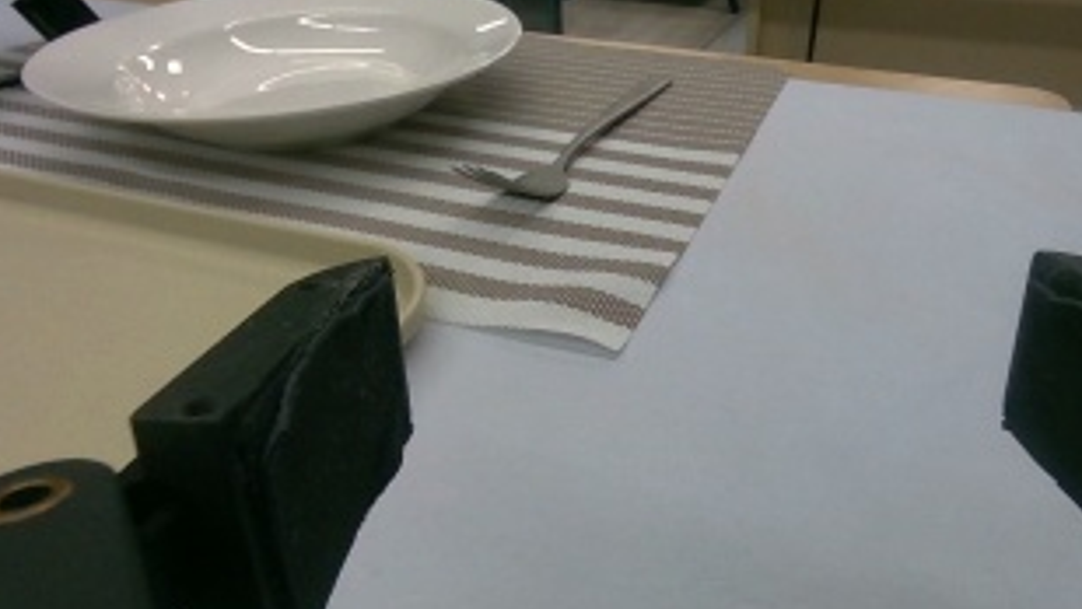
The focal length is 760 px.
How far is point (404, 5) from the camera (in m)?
0.426
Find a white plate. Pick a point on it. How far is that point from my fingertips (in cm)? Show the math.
Where the fingertips would meet: at (713, 373), depth: about 11.2 cm
White plate: at (292, 64), depth: about 40.9 cm
Forward = object depth - fingertip depth = 40.9 - 11.2 = 29.7 cm
Right of the fingertips: about -20.4 cm
Down from the fingertips: about -14.5 cm
Total distance = sqrt(forward^2 + right^2 + down^2) = sqrt(29.7^2 + (-20.4)^2 + (-14.5)^2) = 38.8 cm
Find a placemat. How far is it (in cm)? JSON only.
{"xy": [555, 267], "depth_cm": 25.9}
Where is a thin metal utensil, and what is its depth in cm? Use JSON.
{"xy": [537, 183], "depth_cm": 30.8}
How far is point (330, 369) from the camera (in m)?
0.080
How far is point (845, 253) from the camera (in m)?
0.269
